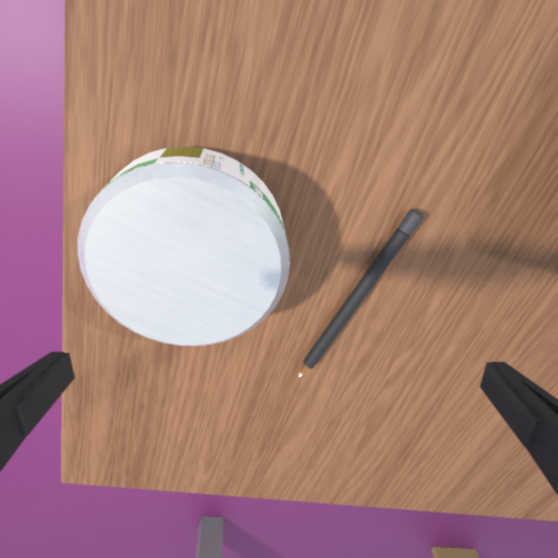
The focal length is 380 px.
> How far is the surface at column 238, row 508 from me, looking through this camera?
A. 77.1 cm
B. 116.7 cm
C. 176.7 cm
C.
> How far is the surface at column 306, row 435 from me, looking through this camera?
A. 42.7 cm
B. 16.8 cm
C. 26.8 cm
C.
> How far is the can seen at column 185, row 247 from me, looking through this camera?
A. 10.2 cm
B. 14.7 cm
B.
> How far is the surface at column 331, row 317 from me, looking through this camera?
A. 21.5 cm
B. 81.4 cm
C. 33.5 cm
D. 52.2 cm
A.
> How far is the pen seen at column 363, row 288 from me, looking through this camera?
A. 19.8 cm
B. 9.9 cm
A.
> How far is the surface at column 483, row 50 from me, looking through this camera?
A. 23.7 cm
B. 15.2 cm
B.
